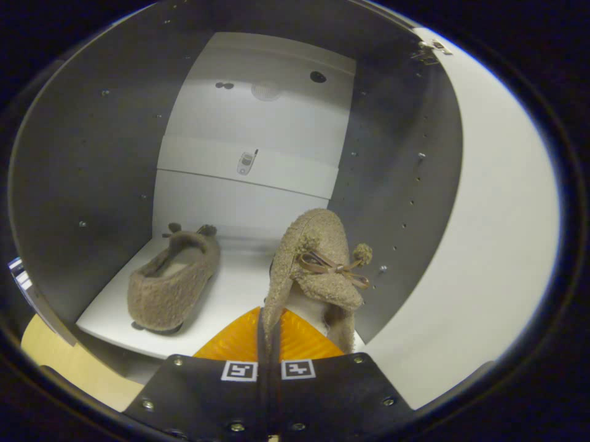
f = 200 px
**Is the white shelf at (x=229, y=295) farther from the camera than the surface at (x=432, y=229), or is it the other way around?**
white shelf at (x=229, y=295)

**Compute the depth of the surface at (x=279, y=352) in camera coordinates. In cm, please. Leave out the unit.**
7.9

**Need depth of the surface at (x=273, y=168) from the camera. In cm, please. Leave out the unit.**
36.4

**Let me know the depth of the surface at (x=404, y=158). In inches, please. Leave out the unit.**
8.5

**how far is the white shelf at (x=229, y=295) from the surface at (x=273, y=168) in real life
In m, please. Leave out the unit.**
0.263

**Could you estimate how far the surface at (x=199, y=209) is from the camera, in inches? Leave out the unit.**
13.7

